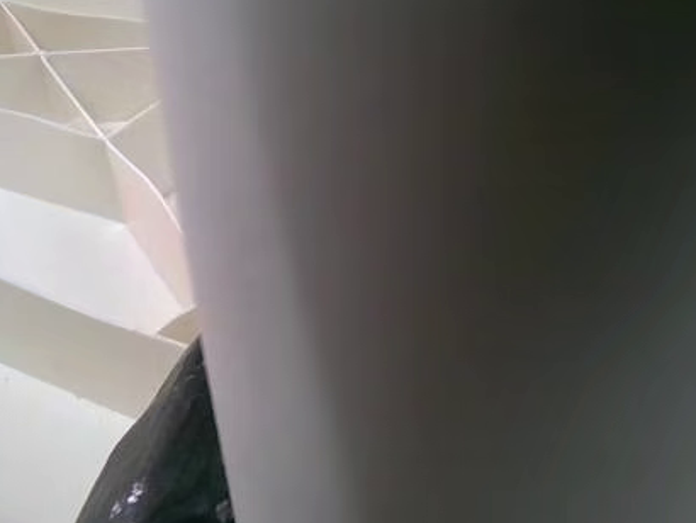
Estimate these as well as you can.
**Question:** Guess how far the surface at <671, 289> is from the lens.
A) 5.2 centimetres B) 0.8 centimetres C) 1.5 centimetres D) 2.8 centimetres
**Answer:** A)

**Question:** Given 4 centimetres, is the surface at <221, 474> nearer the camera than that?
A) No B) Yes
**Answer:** A)

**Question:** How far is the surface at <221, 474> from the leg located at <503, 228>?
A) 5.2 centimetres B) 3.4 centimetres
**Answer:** B)

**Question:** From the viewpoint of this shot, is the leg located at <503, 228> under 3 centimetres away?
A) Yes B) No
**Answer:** B)

